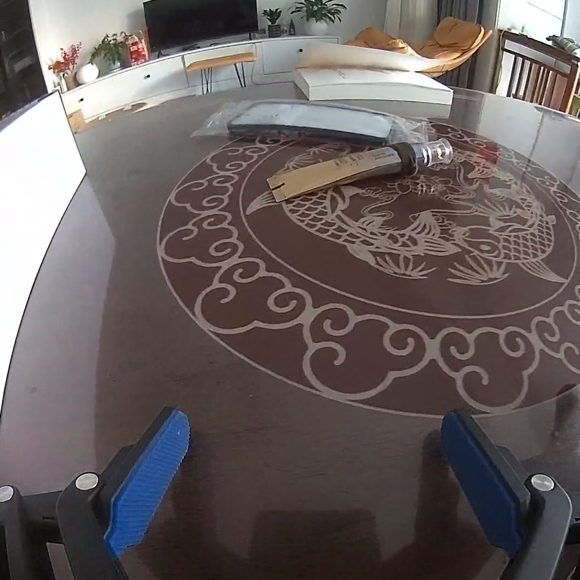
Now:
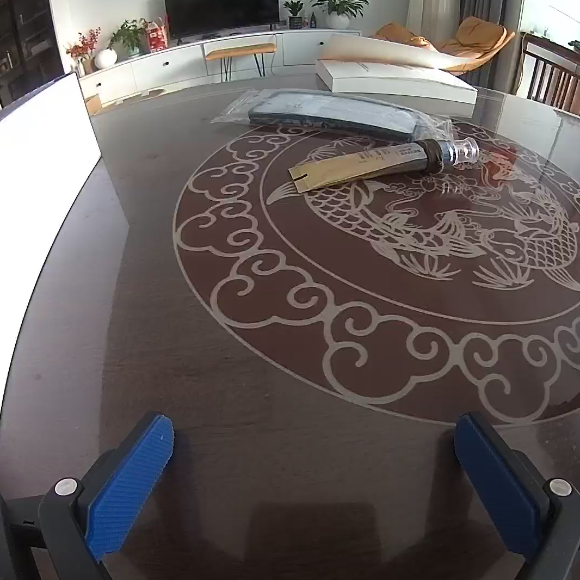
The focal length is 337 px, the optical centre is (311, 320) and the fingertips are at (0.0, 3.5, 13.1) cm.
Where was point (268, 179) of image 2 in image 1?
[247, 190]
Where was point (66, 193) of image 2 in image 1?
[53, 212]
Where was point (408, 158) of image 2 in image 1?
[382, 162]
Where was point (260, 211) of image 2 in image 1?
[240, 221]
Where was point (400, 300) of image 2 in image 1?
[376, 300]
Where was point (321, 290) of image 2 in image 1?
[299, 294]
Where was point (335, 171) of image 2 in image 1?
[311, 179]
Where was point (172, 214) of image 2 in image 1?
[156, 228]
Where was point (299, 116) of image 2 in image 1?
[276, 126]
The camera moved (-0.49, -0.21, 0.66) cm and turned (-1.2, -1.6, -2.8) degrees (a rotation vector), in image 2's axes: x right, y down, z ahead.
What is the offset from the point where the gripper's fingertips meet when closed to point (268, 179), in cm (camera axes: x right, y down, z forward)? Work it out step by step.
Match in image 1: (247, 190)
Lens distortion: small
Corrected for the turn = (247, 190) rotated by (1.2, 1.6, 2.8) degrees = (263, 180)
Shift in x = 263 - 268 = -5 px, too small to triangulate
Depth: about 21.3 cm
Right of the camera: about -3.0 cm
Down from the camera: about -9.5 cm
Offset = (right, down, depth) - fingertips = (-3.0, -9.5, 21.3) - (0.0, 3.5, 13.1) = (-3.0, -13.0, 8.2) cm
If I closed now, would that point be between the fingertips? no
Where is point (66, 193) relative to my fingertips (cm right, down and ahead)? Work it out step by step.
Match in image 1: (53, 212)
Lens distortion: too large to triangulate
Depth: about 20.3 cm
Right of the camera: about -19.8 cm
Down from the camera: about -10.2 cm
Offset = (right, down, depth) - fingertips = (-19.8, -10.2, 20.3) - (0.0, 3.5, 13.1) = (-19.8, -13.7, 7.2) cm
If I closed now, would that point be between the fingertips? no
